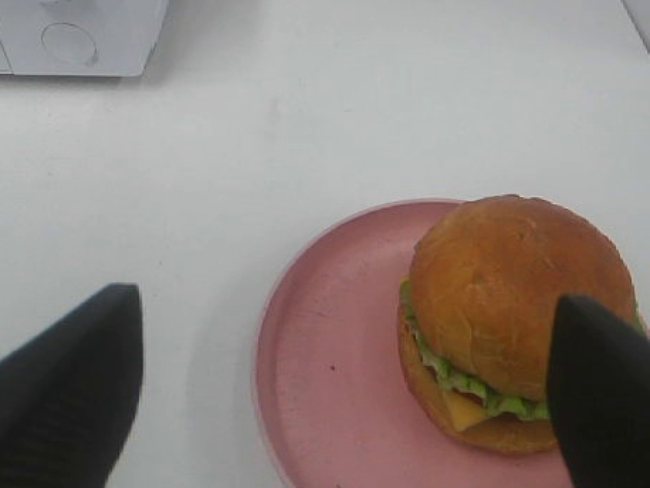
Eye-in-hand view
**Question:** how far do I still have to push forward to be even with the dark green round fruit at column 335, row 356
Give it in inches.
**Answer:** dark green round fruit not visible

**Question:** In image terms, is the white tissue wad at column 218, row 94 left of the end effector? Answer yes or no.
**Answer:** no white tissue wad visible

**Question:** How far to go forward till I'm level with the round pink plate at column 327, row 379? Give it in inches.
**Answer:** 8.0

